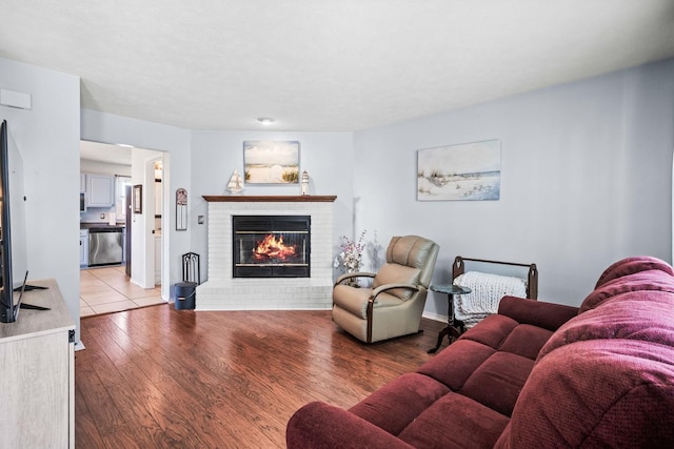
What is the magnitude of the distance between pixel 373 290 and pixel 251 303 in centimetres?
191

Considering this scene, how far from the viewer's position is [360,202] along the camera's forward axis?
15.8 feet

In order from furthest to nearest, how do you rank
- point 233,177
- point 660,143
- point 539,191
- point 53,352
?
point 233,177, point 539,191, point 660,143, point 53,352

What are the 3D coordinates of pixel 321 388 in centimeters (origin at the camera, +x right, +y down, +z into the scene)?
(-11, 119, 240)

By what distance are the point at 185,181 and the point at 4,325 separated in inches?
136

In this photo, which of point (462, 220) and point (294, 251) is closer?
point (462, 220)

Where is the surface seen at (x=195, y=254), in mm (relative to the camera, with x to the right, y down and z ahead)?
(-2042, 440, 4789)

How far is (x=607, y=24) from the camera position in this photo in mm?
2076

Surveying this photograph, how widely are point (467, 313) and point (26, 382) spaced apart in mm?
3238

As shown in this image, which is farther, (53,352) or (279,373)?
(279,373)

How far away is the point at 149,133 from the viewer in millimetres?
4379

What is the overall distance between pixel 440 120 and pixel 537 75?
1.19 meters

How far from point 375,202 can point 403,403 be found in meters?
3.42

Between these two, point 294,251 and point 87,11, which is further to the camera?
point 294,251

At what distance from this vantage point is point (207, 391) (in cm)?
234

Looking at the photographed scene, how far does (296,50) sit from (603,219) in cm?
289

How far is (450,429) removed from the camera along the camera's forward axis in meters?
1.25

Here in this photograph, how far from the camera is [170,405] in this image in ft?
7.14

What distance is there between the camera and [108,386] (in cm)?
240

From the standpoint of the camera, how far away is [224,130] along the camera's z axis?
4809 mm

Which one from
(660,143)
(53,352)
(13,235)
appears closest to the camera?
(53,352)

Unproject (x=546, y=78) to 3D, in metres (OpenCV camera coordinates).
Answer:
(1.84, -1.29, 2.92)

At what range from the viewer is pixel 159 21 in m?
2.04
